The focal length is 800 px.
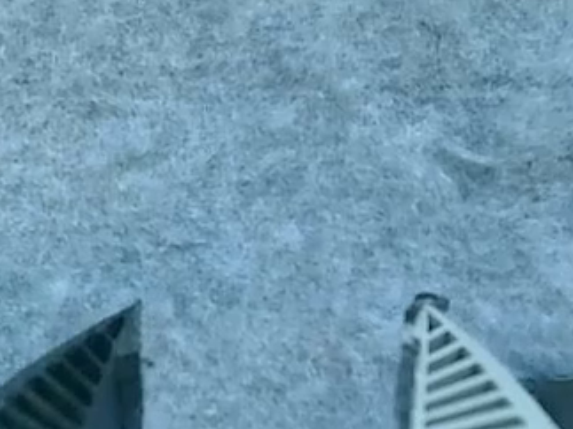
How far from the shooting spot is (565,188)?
19.5 centimetres

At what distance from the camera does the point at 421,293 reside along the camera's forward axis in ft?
0.621

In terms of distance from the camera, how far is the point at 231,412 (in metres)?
0.182

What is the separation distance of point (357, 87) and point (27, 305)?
0.096 m

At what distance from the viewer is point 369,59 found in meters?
0.201

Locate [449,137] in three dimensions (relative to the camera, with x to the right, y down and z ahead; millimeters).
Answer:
(39, -18, 197)

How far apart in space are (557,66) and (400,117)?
39 millimetres

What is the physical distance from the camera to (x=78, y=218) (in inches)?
7.49

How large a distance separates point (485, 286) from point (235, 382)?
6.1 cm

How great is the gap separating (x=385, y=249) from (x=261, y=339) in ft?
0.118

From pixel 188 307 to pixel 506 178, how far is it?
80mm

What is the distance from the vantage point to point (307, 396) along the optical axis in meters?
0.183

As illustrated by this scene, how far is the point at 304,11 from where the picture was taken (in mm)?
203

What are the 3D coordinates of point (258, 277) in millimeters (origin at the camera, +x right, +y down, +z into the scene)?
(-7, 15, 188)

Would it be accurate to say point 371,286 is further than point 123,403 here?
Yes

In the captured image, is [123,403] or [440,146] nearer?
[123,403]

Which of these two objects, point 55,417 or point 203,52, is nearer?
point 55,417

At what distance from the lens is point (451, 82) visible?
0.200 meters

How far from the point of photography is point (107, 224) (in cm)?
19.0

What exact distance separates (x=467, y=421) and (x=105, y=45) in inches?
5.45

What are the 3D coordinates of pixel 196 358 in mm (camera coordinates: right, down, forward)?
(-21, 33, 184)
